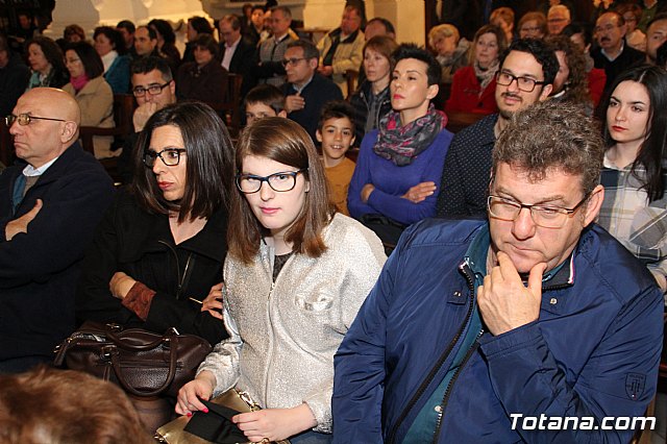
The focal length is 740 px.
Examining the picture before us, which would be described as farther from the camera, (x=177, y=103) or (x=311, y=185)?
(x=177, y=103)

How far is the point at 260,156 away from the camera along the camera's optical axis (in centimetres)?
213

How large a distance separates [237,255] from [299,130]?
1.40 ft

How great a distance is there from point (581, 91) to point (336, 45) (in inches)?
175

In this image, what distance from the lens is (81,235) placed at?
297cm

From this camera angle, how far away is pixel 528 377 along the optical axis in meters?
1.54

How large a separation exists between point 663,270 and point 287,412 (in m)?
1.62

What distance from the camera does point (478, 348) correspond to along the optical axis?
1.67 meters

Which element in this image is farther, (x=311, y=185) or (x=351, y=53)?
(x=351, y=53)

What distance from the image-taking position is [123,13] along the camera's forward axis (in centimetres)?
1136

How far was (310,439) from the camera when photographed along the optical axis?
82.4 inches

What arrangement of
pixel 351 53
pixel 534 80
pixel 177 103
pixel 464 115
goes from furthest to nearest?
pixel 351 53, pixel 464 115, pixel 534 80, pixel 177 103

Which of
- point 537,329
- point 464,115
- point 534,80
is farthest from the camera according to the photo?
point 464,115

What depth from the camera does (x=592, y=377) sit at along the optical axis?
161cm

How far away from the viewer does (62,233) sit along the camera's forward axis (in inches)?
115

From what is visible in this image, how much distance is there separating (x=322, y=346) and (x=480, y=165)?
146 cm

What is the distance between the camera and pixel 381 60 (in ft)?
16.9

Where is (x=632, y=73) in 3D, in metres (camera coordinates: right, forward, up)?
(1.22, 3.03, 0.61)

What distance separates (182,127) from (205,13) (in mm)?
10595

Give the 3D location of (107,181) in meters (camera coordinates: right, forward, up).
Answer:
(-0.95, 3.12, 0.17)

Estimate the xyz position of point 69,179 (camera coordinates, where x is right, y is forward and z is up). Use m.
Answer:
(-1.09, 3.05, 0.17)

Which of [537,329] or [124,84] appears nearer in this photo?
[537,329]

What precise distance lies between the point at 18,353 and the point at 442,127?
223cm
